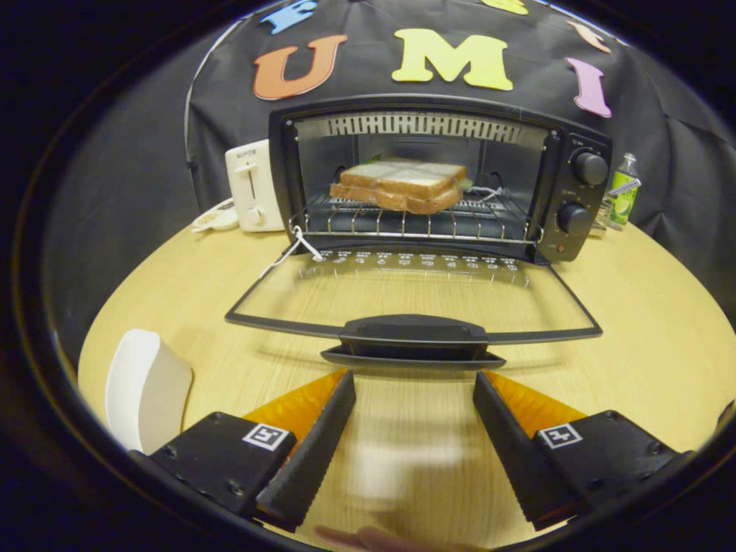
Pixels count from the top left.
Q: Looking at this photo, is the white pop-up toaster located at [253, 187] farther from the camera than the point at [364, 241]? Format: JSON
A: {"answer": true}
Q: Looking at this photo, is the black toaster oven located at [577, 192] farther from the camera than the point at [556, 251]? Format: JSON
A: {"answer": false}
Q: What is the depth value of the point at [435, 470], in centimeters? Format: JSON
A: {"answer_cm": 8.5}
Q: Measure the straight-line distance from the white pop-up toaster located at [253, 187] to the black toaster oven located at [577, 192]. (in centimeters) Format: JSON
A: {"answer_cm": 36.4}
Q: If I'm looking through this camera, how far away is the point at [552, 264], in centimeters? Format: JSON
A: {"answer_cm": 22.8}
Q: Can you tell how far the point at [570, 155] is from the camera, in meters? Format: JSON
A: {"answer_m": 0.132}
